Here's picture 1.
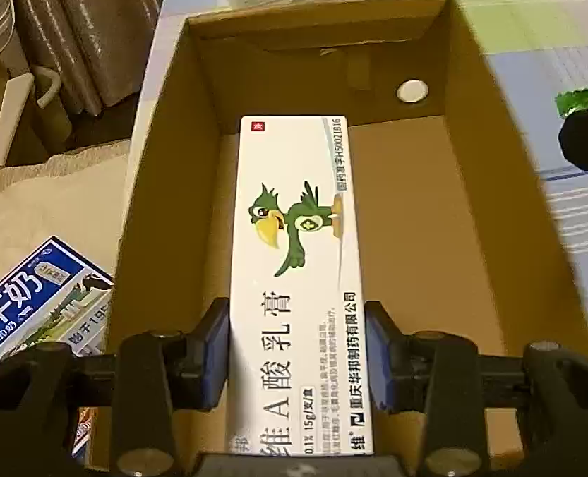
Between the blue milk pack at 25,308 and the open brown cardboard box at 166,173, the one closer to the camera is the open brown cardboard box.
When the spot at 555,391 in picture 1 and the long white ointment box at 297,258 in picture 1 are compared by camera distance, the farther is the long white ointment box at 297,258 in picture 1.
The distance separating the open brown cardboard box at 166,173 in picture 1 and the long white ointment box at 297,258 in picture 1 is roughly 0.198 m.
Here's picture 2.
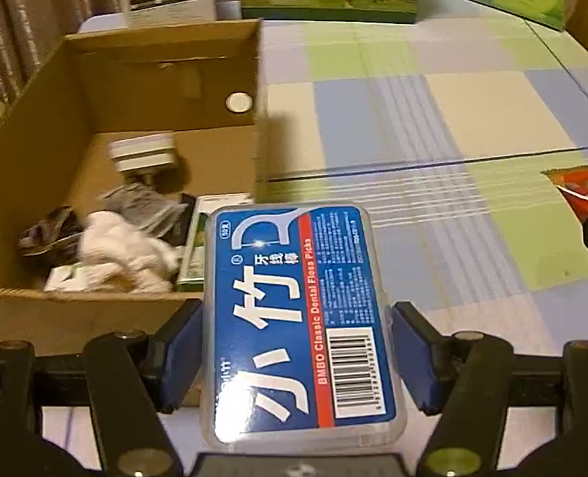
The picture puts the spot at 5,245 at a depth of 0.379 m.
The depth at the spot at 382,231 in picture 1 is 0.401 m.
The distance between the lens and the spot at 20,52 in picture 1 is 1.372 m.
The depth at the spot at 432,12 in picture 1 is 0.368 m.
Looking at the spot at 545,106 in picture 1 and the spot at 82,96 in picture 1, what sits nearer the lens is the spot at 545,106 in picture 1.
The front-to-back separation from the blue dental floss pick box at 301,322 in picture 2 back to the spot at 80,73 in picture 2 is 0.376 m.
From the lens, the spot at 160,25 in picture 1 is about 0.615 m away.
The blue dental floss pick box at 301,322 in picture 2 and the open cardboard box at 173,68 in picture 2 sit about 0.443 m from each other.
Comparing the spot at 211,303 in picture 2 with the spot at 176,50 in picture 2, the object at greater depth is the spot at 176,50 in picture 2.
